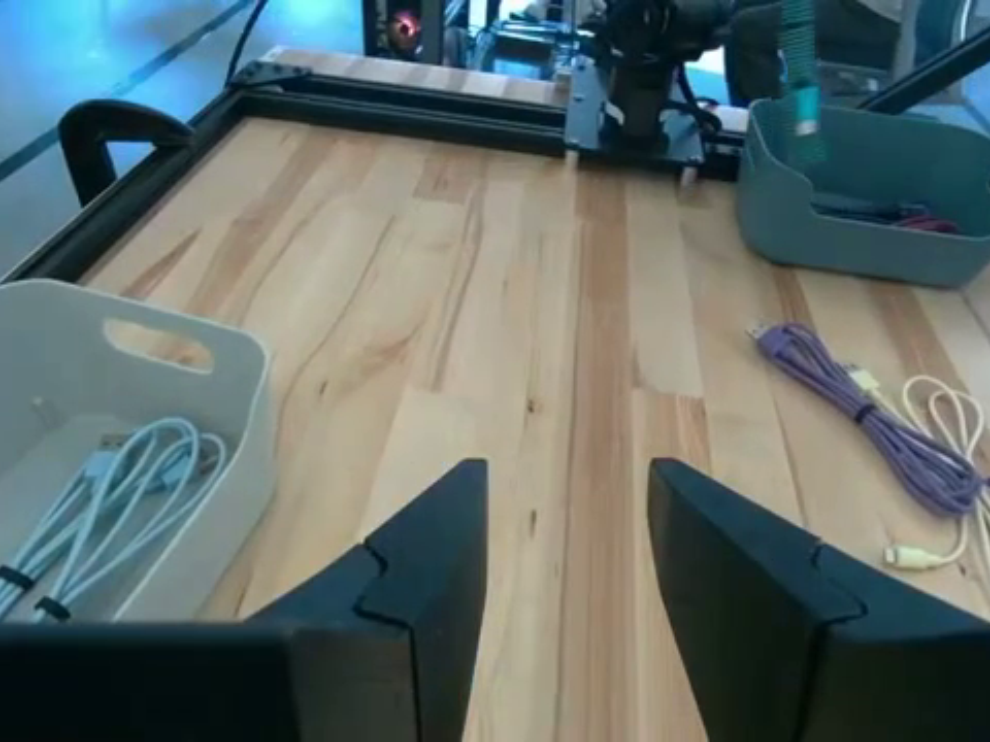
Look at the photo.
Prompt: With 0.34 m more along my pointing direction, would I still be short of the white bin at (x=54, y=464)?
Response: No.

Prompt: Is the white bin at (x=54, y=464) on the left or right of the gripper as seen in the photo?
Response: left

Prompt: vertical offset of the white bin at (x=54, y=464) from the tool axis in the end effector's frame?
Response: 0.096 m down.

